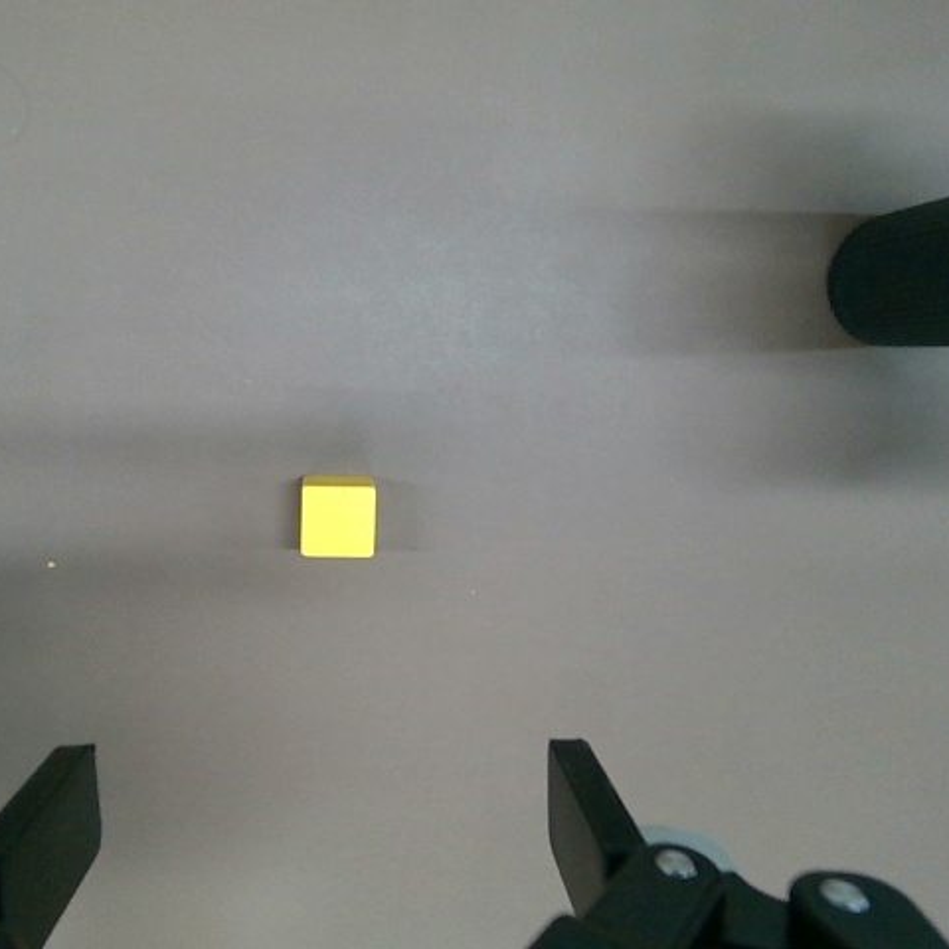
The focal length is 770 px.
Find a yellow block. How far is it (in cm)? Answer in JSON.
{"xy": [337, 503], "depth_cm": 51.6}
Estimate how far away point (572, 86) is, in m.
0.53
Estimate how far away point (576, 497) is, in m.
0.57
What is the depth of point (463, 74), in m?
0.52
